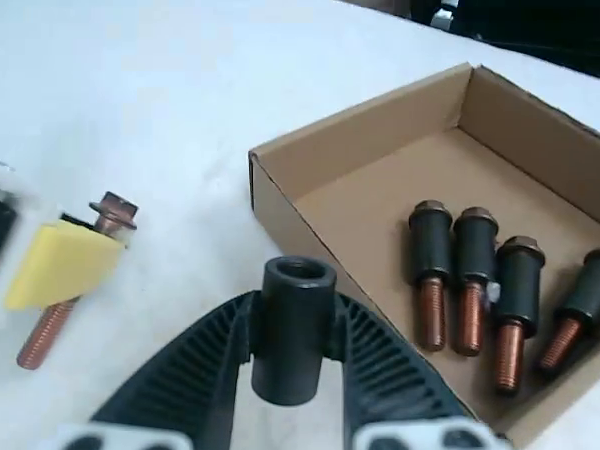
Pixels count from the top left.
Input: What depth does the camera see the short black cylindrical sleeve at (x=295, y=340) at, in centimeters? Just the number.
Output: 11.6
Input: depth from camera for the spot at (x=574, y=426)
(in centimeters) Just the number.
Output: 17.2
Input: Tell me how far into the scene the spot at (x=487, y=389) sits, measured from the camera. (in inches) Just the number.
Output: 7.1
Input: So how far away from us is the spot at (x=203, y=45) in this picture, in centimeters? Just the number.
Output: 33.8
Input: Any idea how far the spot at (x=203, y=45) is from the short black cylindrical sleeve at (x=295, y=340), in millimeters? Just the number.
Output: 284
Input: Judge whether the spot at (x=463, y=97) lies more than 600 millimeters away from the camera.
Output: No.
